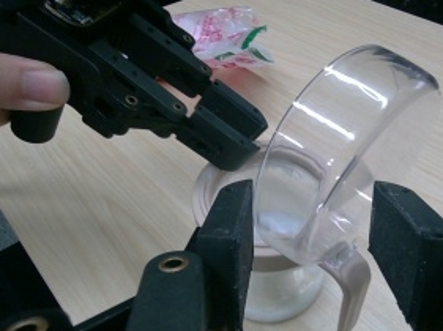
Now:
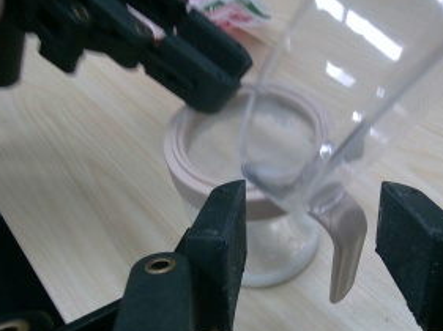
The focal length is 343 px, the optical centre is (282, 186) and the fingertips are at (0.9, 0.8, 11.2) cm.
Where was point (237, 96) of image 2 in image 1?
[254, 157]
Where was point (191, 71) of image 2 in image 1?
[218, 140]
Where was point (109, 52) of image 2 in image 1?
[151, 128]
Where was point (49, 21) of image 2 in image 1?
[105, 108]
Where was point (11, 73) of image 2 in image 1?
[49, 132]
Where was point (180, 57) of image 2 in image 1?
[210, 128]
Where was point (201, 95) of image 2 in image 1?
[224, 157]
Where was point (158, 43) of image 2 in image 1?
[191, 117]
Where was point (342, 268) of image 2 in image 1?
[350, 310]
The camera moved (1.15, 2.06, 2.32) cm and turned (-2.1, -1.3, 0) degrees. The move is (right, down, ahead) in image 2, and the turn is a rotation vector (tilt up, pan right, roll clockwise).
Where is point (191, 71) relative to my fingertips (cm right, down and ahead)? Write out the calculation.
In image 1: (218, 140)
Lens distortion: small
With the camera's turn undone = (218, 140) rotated by (2.1, 1.3, 0) degrees = (226, 127)
Shift in y = 127 - 71 = 56 px
Pixels from centre = 127 - 186 = -59 px
Depth = (focal length * move down - pixels from centre * move ahead) / shift = (343 * 2.06 - (-59) * 2.32) / 56 = (706.58 - (-136.88)) / 56 = 843.46 / 56 = 15.1 cm
Right of the camera = (x - centre x) * depth / focal length = (191 - 282) * 15.1 / 343 = -4.0 cm
Down from the camera = (y - centre y) * depth / focal length = (71 - 186) * 15.1 / 343 = -5.1 cm
From the fingertips = (right, down, depth) - fingertips = (-4.0, -5.1, 15.1) - (0.9, 0.8, 11.2) = (-4.9, -5.9, 3.9) cm
Between the fingers? no
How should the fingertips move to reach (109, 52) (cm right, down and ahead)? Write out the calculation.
In image 1: (151, 128)
Lens distortion: small
With the camera's turn undone = (151, 128) rotated by (2.1, 1.3, 0) degrees = (159, 116)
Shift in y = 116 - 52 = 64 px
Pixels from centre = 116 - 186 = -70 px
Depth = (focal length * move down - pixels from centre * move ahead) / shift = (343 * 2.06 - (-70) * 2.32) / 64 = (706.58 - (-162.4)) / 64 = 868.98 / 64 = 13.6 cm
Right of the camera = (x - centre x) * depth / focal length = (109 - 282) * 13.6 / 343 = -6.9 cm
Down from the camera = (y - centre y) * depth / focal length = (52 - 186) * 13.6 / 343 = -5.3 cm
From the fingertips = (right, down, depth) - fingertips = (-6.9, -5.3, 13.6) - (0.9, 0.8, 11.2) = (-7.8, -6.1, 2.4) cm
Between the fingers? no
